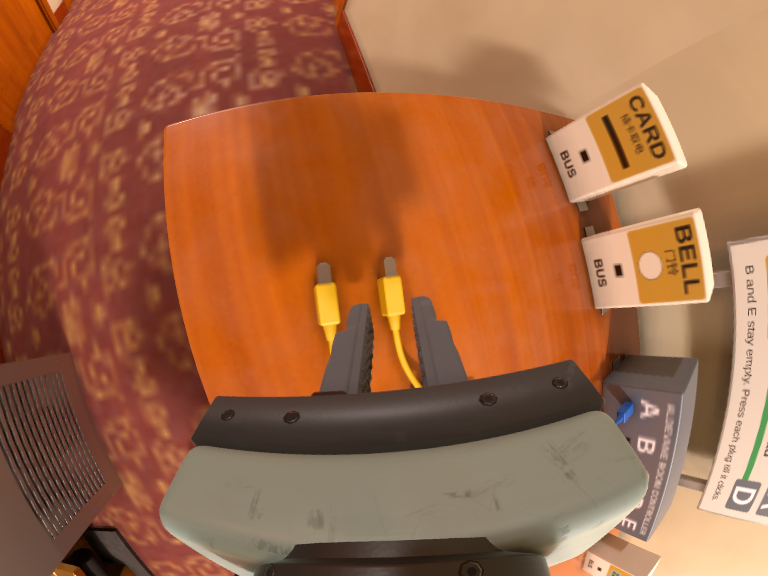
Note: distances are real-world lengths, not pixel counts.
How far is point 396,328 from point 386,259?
0.046 meters

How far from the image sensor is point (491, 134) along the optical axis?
25.5 cm

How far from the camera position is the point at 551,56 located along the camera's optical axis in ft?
1.115

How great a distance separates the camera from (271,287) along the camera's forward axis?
18.0 centimetres

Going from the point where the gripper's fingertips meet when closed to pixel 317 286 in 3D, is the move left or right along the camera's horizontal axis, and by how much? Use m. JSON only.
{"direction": "left", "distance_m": 0.045}

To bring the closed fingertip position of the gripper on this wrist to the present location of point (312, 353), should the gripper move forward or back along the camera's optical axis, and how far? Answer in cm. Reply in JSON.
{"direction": "forward", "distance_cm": 2.2}

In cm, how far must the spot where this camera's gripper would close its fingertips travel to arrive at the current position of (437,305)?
6.5

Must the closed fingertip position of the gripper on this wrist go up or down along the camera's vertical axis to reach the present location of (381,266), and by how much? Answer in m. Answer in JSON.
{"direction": "up", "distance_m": 0.030}

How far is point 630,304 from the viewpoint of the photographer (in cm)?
23.7

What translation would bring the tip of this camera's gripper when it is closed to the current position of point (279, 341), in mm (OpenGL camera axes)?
(-72, -19, -15)

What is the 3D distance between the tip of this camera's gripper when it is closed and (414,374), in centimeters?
6.7

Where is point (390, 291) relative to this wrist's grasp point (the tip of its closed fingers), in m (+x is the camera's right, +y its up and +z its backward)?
(0.000, 0.013, -0.027)

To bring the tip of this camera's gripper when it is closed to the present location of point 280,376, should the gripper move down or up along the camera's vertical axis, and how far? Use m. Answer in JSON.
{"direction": "down", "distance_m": 0.042}

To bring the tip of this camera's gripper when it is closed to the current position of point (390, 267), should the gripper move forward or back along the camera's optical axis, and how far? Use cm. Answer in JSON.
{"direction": "forward", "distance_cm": 3.0}

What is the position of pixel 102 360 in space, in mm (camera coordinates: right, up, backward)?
(-1023, -263, -683)

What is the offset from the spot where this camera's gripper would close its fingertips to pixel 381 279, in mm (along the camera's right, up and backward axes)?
(-6, 21, -30)

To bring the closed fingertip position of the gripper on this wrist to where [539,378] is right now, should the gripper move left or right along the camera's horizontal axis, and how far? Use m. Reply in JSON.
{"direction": "right", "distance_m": 0.037}

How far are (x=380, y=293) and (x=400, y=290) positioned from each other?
1.5 cm

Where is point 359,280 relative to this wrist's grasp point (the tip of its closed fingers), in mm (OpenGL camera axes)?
(-21, 21, -36)
